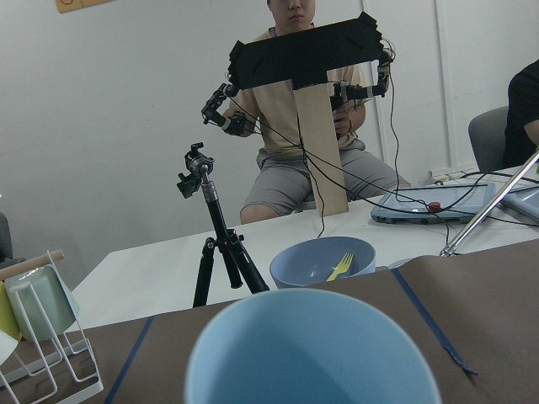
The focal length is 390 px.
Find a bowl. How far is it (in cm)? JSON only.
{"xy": [306, 264], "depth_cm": 79.2}
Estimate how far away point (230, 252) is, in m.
0.674
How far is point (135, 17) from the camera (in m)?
2.212
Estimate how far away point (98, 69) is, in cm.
228.1
